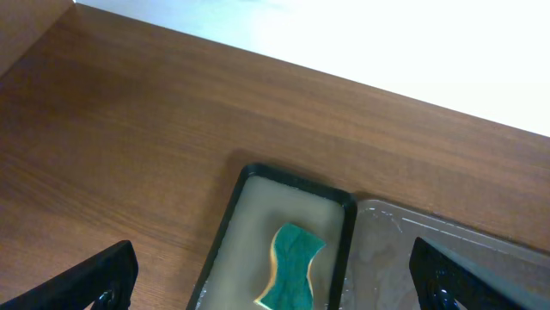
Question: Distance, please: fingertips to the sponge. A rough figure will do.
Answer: Approx. 31 centimeters

